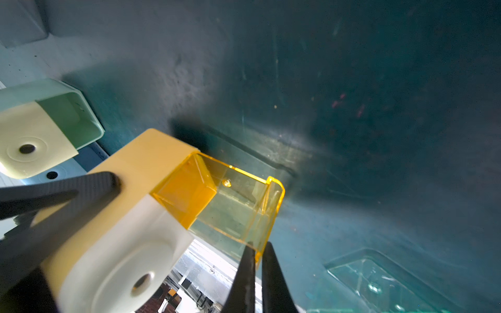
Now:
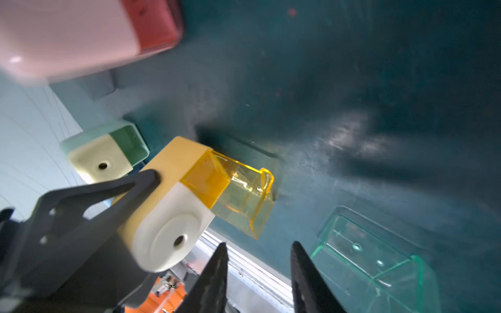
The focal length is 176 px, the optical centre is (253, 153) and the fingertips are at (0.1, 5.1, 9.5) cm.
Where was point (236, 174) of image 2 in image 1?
[227, 183]
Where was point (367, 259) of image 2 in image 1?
[385, 301]
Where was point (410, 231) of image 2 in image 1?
[457, 292]
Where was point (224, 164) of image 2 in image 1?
[212, 169]
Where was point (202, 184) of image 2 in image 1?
[181, 198]
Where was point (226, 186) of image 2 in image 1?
[211, 198]
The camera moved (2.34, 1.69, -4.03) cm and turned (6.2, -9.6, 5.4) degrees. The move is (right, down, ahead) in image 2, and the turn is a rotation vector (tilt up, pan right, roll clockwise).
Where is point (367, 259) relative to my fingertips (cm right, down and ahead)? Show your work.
Same point in image 1: (385, 301)
Lens distortion: small
Corrected for the turn = (385, 301) rotated by (-6.2, 9.6, -5.4) degrees = (479, 350)
Shift in x = 479 - 367 = 112 px
Pixels from centre = 479 - 253 = 226 px
Depth = (focal length * move right - pixels from centre * move ahead) / shift = (176 * 2.34 - 226 * (-4.03)) / 112 = (411.84 - (-910.78)) / 112 = 1322.62 / 112 = 11.8 cm
Right of the camera ≈ 7.6 cm
Down from the camera ≈ 6.6 cm
Offset = (right, down, depth) - fingertips = (7.6, 6.6, 11.8) - (0.1, 5.1, 9.5) = (7.5, 1.5, 2.3) cm
Between the fingers? no
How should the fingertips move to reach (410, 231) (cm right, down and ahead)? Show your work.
Same point in image 1: (457, 292)
Lens distortion: small
Corrected for the turn = (457, 292) rotated by (-6.2, 9.6, -5.4) degrees = (598, 344)
Shift in x = 598 - 410 = 188 px
Pixels from centre = 598 - 253 = 345 px
Depth = (focal length * move right - pixels from centre * move ahead) / shift = (176 * 2.34 - 345 * (-4.03)) / 188 = (411.84 - (-1390.35)) / 188 = 1802.19 / 188 = 9.6 cm
Right of the camera ≈ 8.5 cm
Down from the camera ≈ 4.0 cm
Offset = (right, down, depth) - fingertips = (8.5, 4.0, 9.6) - (0.1, 5.1, 9.5) = (8.4, -1.1, 0.1) cm
Between the fingers? no
